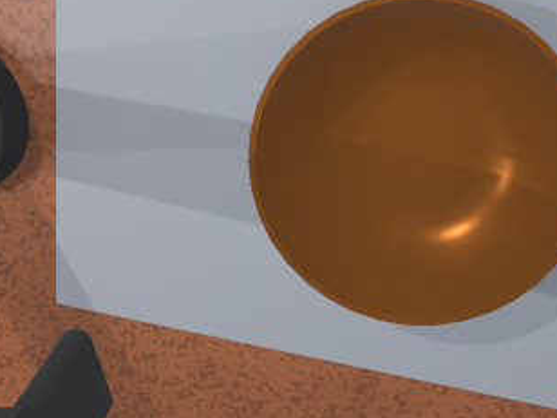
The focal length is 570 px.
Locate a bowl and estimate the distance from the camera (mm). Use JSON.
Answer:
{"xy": [422, 158], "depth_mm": 279}

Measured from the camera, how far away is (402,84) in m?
0.269

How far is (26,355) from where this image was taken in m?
0.394

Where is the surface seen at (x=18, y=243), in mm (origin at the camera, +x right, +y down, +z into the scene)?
(-145, 19, 366)

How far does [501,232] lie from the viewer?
0.268 m

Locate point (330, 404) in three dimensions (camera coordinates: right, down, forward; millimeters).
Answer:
(33, 118, 352)

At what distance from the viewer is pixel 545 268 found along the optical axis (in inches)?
9.46

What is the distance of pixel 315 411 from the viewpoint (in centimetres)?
35.6

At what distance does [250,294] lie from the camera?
336mm

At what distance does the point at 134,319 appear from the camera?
362 millimetres

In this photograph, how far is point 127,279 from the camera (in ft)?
1.159
